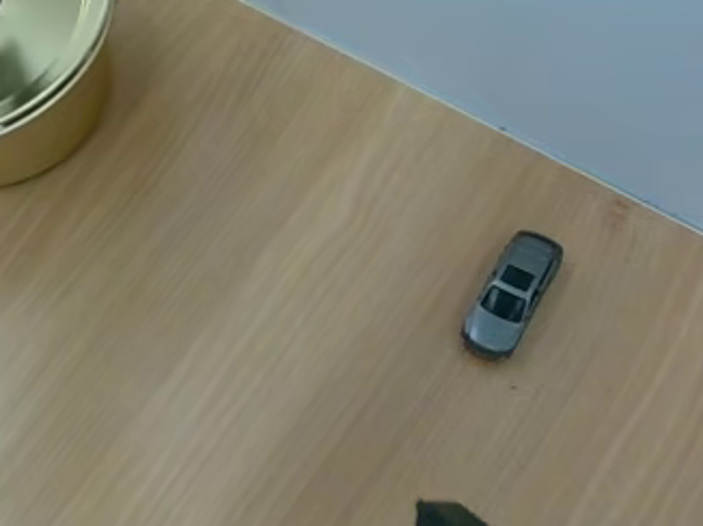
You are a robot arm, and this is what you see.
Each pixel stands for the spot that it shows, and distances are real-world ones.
Q: How long would a straight line from pixel (268, 305) to pixel (1, 231) be?
A: about 15.2 cm
Q: Could you work out the distance between pixel (581, 242) and pixel (123, 511)?
A: about 25.8 cm
Q: depth from camera for pixel (335, 123)
A: about 46.2 cm
Q: Seen from the camera, which is farther off, pixel (581, 242) or pixel (123, 511)?
A: pixel (581, 242)
